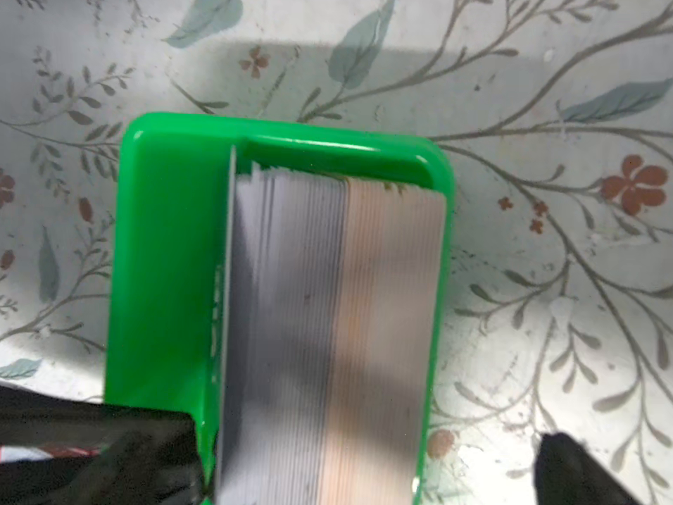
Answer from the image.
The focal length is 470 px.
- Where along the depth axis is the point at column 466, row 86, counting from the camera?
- 5.5 in.
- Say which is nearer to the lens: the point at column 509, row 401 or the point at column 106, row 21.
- The point at column 509, row 401.
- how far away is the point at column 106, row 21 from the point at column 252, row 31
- 2.6 in.
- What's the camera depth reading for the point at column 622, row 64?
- 4.9 in.
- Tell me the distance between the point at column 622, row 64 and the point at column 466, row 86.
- 1.7 in.
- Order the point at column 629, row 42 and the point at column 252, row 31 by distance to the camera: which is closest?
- The point at column 629, row 42.
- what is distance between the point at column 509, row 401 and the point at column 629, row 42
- 4.1 in.
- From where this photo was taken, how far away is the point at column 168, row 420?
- 5.5 in.
